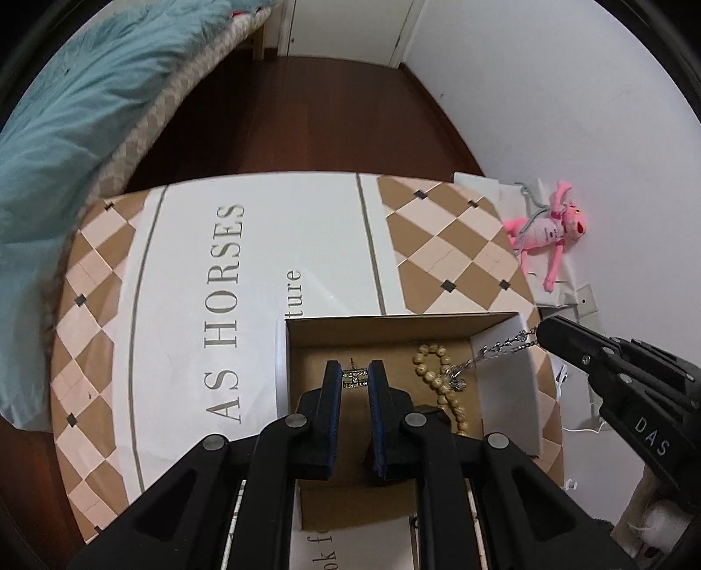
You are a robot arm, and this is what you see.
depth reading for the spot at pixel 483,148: 96.8 cm
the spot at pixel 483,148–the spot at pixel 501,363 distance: 115.2 cm
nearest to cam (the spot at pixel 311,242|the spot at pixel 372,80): the spot at pixel 311,242
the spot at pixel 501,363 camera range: 19.8 cm
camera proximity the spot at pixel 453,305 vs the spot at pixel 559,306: the spot at pixel 453,305
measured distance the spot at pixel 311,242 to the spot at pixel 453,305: 15.2 cm
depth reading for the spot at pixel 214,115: 92.8 cm
